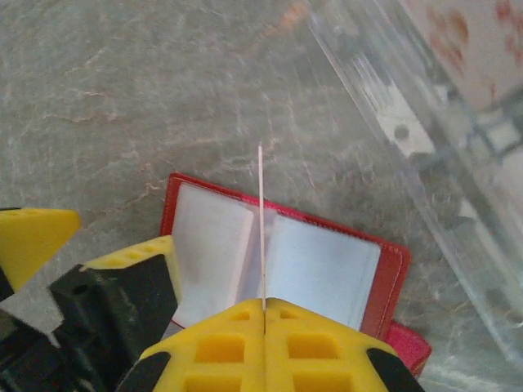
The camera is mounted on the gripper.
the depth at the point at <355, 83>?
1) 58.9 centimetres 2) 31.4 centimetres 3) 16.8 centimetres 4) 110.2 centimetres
3
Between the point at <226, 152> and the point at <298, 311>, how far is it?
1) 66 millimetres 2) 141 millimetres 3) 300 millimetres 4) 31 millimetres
2
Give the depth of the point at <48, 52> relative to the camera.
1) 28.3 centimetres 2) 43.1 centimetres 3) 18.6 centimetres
1
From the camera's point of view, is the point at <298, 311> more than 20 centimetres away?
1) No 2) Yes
1
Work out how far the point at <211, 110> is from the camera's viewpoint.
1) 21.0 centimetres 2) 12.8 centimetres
1
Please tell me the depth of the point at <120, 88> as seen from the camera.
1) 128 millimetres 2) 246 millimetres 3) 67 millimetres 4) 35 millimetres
2
